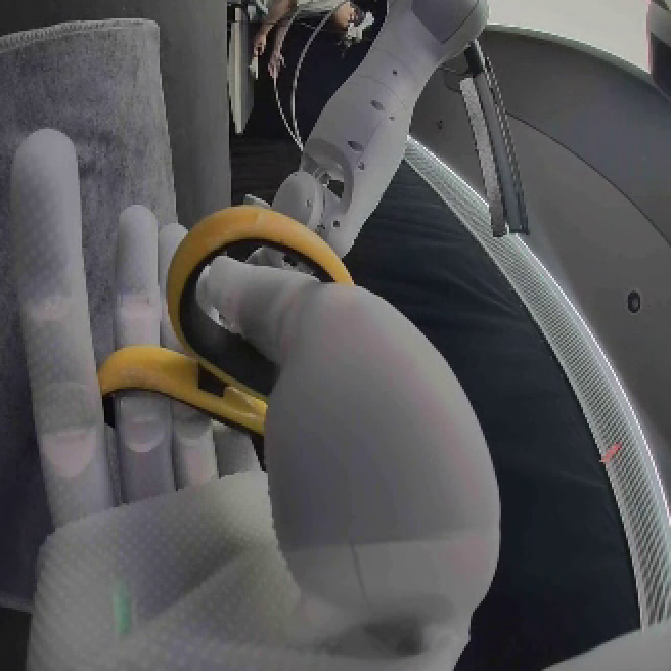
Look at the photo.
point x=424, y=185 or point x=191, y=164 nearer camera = Point x=191, y=164
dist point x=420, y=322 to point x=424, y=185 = 4.3 feet
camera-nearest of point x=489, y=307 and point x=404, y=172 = Point x=489, y=307
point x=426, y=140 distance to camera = 7.0 feet
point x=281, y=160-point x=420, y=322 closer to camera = Point x=420, y=322
